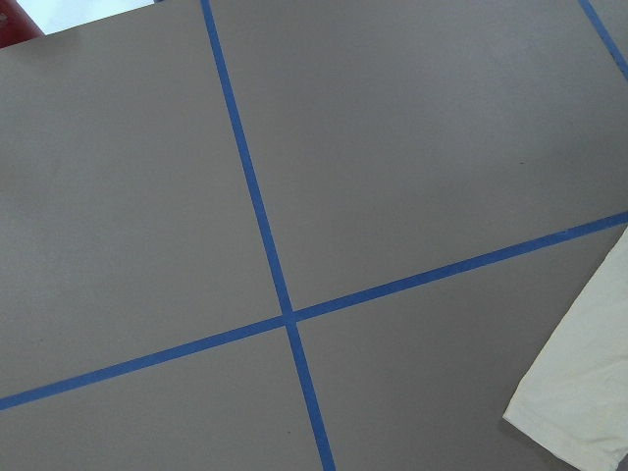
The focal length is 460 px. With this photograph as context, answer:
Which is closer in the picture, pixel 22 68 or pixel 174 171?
pixel 174 171

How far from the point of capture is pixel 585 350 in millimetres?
389

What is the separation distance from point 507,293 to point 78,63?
20.33 inches

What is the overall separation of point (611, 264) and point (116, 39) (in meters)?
0.56

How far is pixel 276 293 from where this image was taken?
1.388ft

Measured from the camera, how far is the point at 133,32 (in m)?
0.52

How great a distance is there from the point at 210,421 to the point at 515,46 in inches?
18.93

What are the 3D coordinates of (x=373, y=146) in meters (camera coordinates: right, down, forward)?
(0.059, -0.092, 0.461)

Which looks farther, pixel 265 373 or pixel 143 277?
pixel 143 277

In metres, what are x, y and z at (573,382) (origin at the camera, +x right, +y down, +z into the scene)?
(0.217, 0.121, 0.382)

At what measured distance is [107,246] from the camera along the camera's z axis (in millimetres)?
447

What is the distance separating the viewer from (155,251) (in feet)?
1.45

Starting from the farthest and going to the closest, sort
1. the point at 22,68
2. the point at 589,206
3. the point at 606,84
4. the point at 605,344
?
1. the point at 22,68
2. the point at 606,84
3. the point at 589,206
4. the point at 605,344

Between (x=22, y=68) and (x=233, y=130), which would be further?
(x=22, y=68)

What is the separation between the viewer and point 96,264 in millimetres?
443

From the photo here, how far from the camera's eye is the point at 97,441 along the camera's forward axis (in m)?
0.40

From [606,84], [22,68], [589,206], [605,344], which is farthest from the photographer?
[22,68]

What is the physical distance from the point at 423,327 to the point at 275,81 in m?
0.30

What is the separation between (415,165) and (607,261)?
0.19 m

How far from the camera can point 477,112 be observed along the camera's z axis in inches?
18.28

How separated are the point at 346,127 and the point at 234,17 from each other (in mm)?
192

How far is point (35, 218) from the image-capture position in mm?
461

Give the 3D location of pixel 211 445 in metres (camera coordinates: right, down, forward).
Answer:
(-0.088, 0.177, 0.388)
